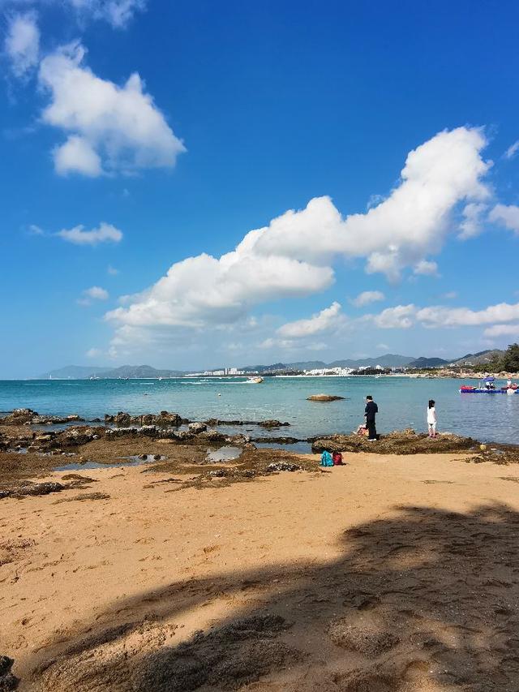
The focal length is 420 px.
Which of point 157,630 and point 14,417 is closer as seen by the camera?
point 157,630

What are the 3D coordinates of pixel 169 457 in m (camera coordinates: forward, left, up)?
(18.28, 3.98, -4.89)

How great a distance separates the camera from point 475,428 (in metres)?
26.6

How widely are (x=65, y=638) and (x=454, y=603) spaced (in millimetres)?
4040

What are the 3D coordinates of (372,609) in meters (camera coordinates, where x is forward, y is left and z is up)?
(4.25, -1.16, -2.70)

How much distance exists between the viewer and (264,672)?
3.37m

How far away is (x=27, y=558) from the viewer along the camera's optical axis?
6664 mm

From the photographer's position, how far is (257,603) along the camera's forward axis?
4.55 metres

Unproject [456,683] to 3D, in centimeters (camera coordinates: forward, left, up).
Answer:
(311, -147, -252)

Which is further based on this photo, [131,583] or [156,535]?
[156,535]

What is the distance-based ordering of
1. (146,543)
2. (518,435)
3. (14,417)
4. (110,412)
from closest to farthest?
(146,543) → (518,435) → (14,417) → (110,412)

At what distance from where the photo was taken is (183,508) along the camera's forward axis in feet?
30.3

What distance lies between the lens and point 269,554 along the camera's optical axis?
6.12 meters

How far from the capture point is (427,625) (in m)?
3.91

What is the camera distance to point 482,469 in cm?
1343

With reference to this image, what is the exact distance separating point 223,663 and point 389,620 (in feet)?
5.45

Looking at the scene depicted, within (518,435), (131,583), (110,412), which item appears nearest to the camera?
(131,583)

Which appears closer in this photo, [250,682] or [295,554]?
[250,682]

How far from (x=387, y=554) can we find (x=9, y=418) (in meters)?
40.3

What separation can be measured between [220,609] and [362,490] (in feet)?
22.1

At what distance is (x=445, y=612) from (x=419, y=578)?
0.79 m

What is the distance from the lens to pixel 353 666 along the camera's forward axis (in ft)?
11.1

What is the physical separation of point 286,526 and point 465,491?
4.85 m
